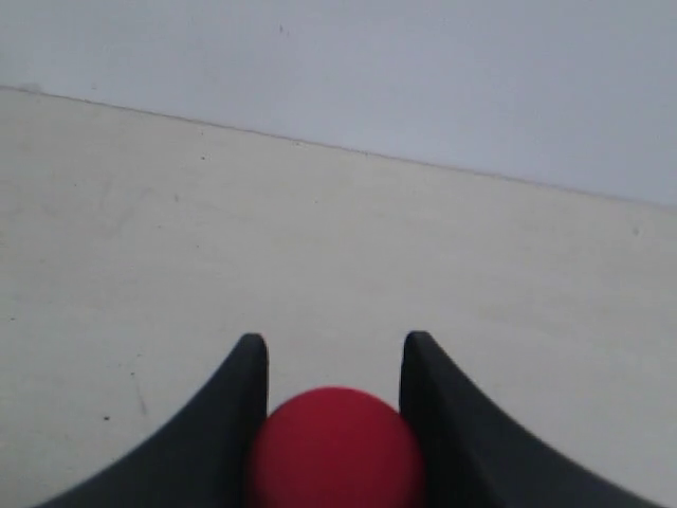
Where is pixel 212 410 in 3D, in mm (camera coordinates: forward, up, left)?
(82, -28, 20)

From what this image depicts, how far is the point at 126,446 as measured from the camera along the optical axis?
29.1 cm

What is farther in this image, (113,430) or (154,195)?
(154,195)

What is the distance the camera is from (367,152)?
0.420 m

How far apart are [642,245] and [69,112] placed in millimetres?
455

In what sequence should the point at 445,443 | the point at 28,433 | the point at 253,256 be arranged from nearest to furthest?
the point at 445,443
the point at 28,433
the point at 253,256

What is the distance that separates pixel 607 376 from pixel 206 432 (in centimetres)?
32.3

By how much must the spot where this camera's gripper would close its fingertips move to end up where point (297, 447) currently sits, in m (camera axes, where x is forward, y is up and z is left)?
(-0.045, 0.003, 0.007)

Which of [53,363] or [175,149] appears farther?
[175,149]

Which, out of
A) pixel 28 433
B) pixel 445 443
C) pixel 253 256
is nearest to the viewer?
pixel 445 443

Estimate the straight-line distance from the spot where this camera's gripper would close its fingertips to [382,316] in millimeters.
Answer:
226

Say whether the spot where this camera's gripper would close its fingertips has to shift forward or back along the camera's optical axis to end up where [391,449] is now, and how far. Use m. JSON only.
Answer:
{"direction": "back", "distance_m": 0.043}

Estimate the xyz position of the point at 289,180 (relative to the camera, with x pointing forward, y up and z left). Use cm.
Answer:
(40.0, 4.1, 3.7)

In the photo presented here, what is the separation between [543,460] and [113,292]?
32.2 cm

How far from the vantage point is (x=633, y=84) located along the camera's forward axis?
0.341m

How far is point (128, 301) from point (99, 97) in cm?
19.0

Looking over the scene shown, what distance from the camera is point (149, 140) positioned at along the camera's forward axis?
41.4 cm

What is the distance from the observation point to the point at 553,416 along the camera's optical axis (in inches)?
12.43

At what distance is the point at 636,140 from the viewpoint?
0.371m

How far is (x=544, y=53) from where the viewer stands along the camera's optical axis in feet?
1.104

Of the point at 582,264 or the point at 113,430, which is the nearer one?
the point at 113,430

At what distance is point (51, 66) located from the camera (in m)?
0.409

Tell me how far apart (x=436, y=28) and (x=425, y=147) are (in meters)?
0.102

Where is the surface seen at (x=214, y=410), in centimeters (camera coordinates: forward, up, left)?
(8.2, -2.8, 1.9)

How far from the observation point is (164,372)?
315 mm

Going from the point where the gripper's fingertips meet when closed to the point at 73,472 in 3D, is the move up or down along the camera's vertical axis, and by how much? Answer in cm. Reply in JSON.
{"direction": "down", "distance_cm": 9.4}

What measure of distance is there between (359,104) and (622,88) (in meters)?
0.176
